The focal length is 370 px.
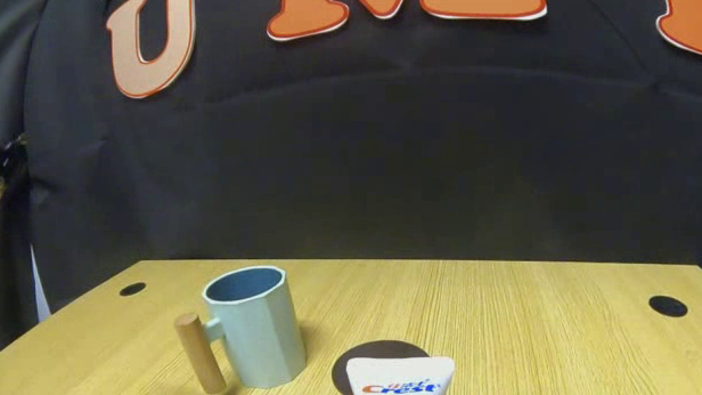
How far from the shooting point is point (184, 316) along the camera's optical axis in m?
0.234

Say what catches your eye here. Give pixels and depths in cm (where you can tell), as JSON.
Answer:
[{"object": "coaster", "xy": [342, 380]}, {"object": "cup", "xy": [254, 328], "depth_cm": 25.8}]

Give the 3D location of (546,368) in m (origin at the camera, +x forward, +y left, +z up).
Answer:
(0.242, -0.164, -0.154)

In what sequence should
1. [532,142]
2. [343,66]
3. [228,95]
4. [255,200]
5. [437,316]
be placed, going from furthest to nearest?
[255,200]
[228,95]
[343,66]
[532,142]
[437,316]

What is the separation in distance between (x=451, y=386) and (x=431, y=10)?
46.1 cm

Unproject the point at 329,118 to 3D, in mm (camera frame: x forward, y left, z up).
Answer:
(495, 30, 125)

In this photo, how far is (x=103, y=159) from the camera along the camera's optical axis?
675mm

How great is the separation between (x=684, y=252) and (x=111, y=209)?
1.084 metres

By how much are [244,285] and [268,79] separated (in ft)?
1.123

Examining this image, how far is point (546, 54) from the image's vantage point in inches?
14.42

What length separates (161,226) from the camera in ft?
2.259

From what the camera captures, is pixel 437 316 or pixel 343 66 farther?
pixel 343 66

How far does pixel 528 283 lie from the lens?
40.5 centimetres

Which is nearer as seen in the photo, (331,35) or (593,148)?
(593,148)

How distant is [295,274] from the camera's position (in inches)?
20.89

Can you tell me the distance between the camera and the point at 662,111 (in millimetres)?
328

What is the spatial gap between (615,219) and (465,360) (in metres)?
0.322

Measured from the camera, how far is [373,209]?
52.7 centimetres
